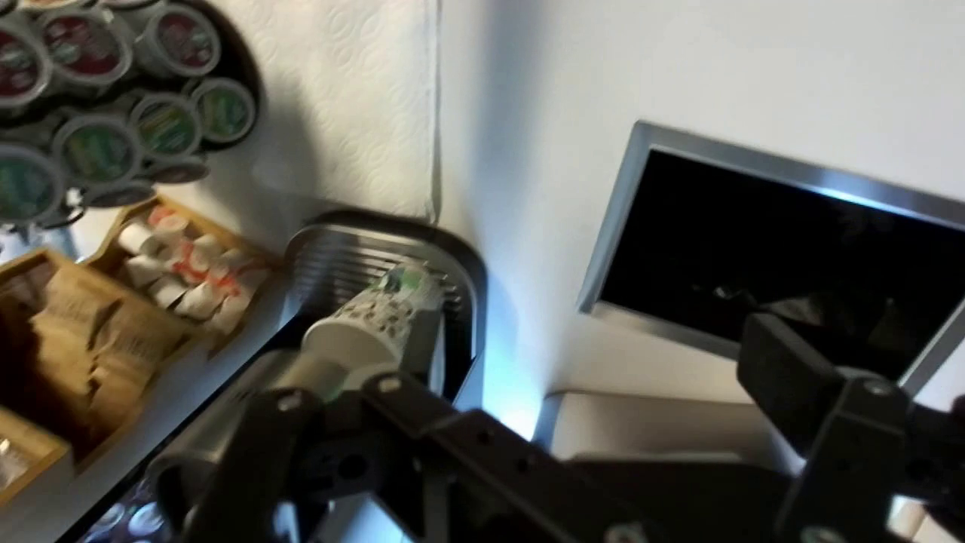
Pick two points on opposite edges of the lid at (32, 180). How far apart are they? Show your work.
Real size ≈ 4.3 cm
Edge pixels: (32, 148), (32, 222)
Size in pixels = 222 - 148 = 74 px
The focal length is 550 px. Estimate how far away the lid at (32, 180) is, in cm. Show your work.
Depth = focal length × real size / size in pixels = 550 × 4.3 / 74 = 32.0 cm
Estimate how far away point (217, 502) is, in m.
0.082
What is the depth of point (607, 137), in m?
0.434
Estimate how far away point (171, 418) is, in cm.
46.3
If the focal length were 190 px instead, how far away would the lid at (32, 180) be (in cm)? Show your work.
Depth = focal length × real size / size in pixels = 190 × 4.3 / 74 = 11.0 cm
